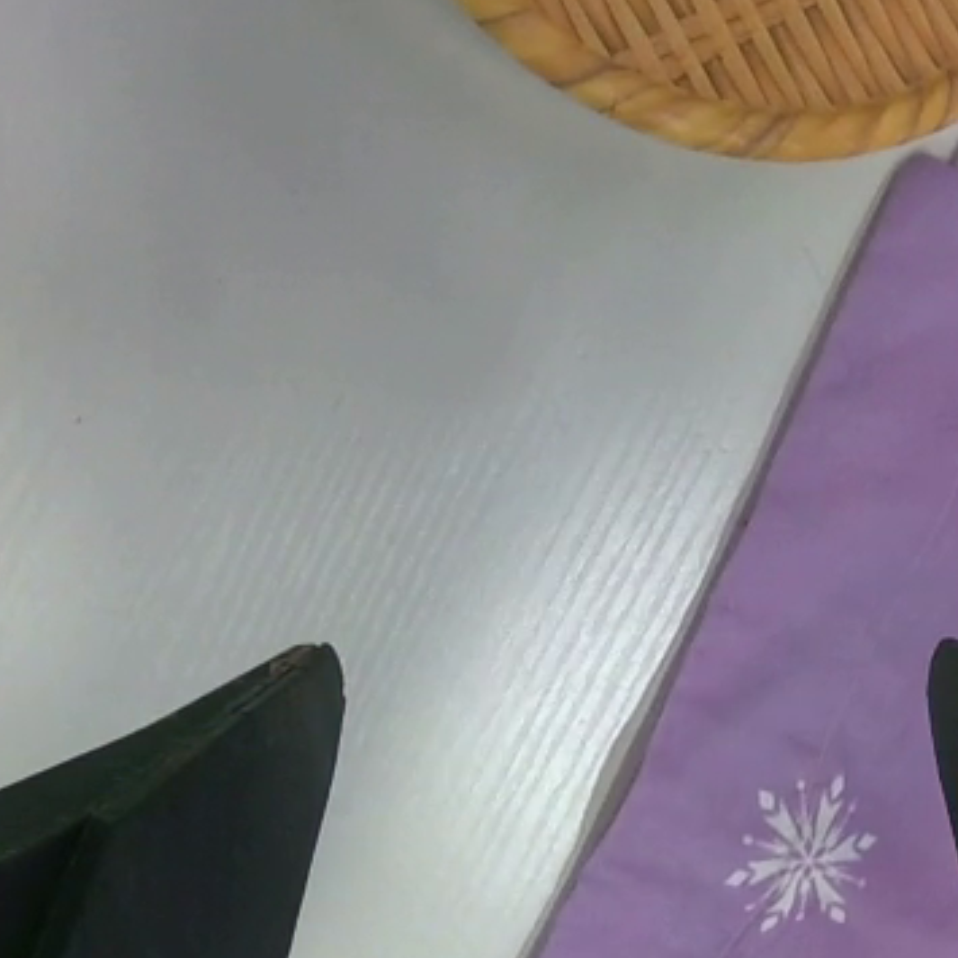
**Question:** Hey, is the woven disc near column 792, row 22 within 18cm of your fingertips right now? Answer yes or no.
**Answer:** yes

